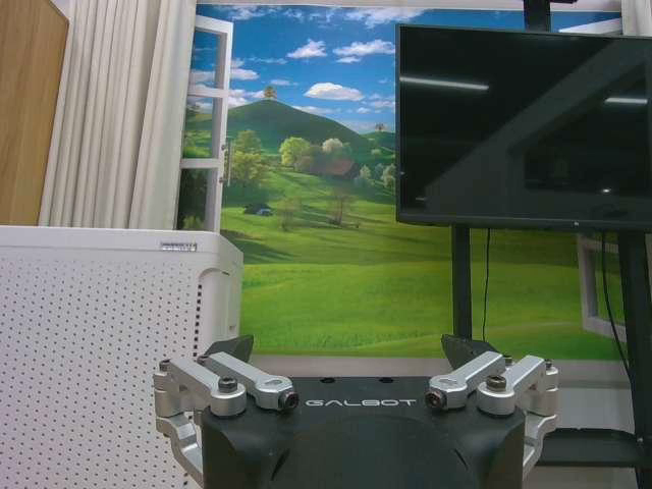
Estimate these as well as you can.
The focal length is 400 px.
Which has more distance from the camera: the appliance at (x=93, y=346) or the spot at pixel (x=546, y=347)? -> spot at pixel (x=546, y=347)
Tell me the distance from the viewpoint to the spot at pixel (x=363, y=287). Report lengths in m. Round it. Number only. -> 1.3
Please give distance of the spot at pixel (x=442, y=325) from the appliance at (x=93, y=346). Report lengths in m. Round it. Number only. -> 0.9
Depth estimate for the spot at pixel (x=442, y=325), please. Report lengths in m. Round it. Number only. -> 1.3
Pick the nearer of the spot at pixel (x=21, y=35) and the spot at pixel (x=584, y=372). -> spot at pixel (x=21, y=35)
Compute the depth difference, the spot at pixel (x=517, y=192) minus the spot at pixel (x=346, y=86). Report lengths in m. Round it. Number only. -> -0.3
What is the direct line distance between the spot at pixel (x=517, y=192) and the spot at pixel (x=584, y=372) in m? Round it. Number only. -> 0.6
